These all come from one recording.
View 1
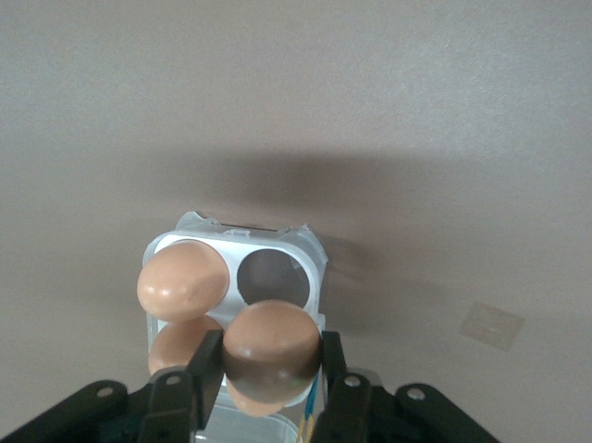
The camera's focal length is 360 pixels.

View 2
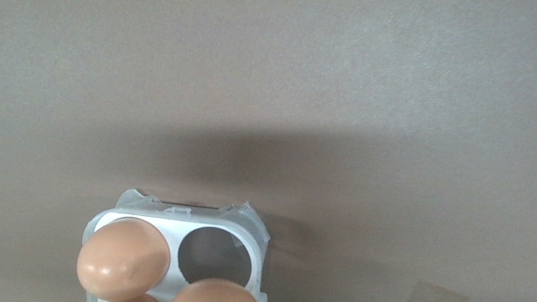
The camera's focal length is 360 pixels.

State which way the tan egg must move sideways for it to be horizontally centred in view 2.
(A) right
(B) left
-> (A)
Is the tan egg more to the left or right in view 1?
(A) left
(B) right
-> (A)
